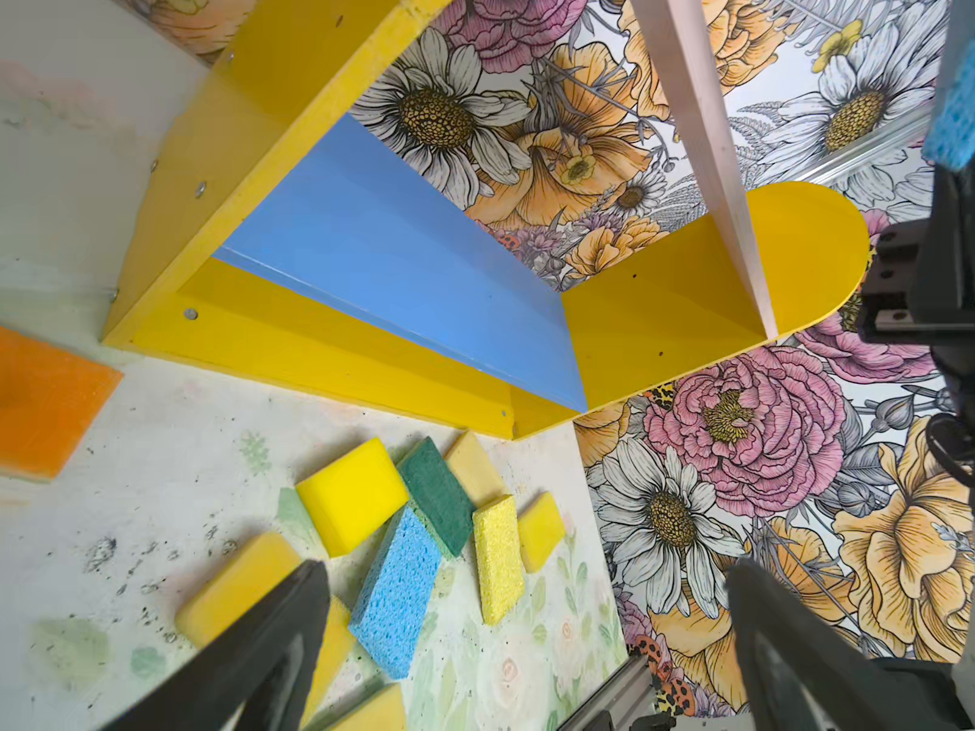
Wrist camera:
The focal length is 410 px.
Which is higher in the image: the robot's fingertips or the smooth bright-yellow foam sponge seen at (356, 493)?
The smooth bright-yellow foam sponge seen at (356, 493).

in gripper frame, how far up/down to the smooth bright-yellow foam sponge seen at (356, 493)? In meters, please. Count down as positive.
0.193

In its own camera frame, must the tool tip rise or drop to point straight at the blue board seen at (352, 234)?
up

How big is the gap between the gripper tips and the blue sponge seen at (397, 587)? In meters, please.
0.347

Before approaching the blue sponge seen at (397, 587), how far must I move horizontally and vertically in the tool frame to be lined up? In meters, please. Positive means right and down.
(-0.120, 0.265)

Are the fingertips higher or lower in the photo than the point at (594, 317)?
Lower.

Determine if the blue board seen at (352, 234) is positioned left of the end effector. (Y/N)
Y.

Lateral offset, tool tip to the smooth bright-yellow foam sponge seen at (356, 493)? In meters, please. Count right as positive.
-0.158

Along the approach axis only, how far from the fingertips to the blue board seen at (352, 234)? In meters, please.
0.274

